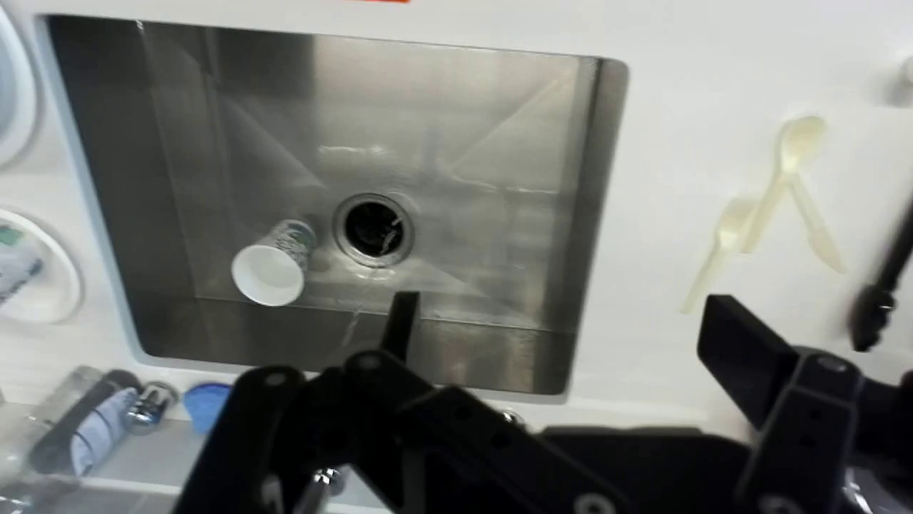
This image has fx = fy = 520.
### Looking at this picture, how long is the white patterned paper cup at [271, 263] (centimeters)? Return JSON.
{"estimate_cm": 12.2}

